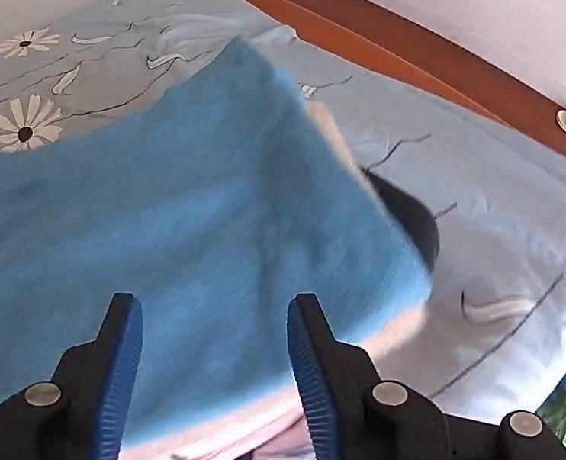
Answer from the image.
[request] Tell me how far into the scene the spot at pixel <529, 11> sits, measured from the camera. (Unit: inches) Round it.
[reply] Somewhere near 58 in.
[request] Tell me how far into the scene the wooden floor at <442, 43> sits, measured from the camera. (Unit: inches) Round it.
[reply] Somewhere near 73 in.
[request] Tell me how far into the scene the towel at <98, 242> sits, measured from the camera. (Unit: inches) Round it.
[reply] Somewhere near 9 in.
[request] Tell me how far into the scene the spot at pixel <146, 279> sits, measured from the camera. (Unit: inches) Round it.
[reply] Somewhere near 9 in.
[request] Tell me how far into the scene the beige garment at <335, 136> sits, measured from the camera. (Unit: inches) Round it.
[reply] Somewhere near 10 in.
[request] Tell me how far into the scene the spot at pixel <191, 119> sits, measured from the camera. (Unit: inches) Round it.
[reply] Somewhere near 12 in.
